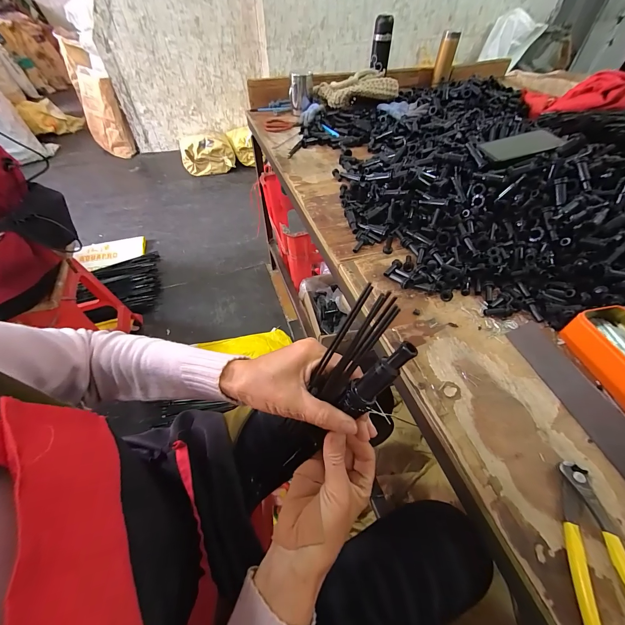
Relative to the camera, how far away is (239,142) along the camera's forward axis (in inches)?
83.39

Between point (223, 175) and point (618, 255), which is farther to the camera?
point (223, 175)

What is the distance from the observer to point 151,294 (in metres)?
1.397

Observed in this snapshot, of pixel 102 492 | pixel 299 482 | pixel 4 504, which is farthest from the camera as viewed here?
pixel 299 482

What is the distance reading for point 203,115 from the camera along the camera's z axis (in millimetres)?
2291

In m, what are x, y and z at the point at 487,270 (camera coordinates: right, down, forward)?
(0.286, -0.069, 0.477)

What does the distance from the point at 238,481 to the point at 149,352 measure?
0.717 ft

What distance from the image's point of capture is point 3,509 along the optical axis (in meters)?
0.172

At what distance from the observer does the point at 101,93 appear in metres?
2.010

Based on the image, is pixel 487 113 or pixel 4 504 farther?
pixel 487 113

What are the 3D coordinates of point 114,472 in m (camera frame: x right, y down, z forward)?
(-0.156, 0.126, 0.230)

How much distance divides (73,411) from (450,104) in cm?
110.2

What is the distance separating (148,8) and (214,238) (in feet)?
4.960

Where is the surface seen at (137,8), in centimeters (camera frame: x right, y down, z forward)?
(-110.4, -191.8, 183.7)

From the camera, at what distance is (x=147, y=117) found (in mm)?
2152

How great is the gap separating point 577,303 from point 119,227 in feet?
6.846

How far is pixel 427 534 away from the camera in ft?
1.134

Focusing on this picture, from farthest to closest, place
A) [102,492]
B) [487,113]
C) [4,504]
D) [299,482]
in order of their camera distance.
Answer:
[487,113]
[299,482]
[102,492]
[4,504]

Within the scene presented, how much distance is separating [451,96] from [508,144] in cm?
41.3

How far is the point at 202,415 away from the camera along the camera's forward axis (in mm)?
489

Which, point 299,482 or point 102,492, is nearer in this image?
point 102,492

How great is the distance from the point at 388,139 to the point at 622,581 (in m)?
0.907

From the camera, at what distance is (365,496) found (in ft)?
0.911
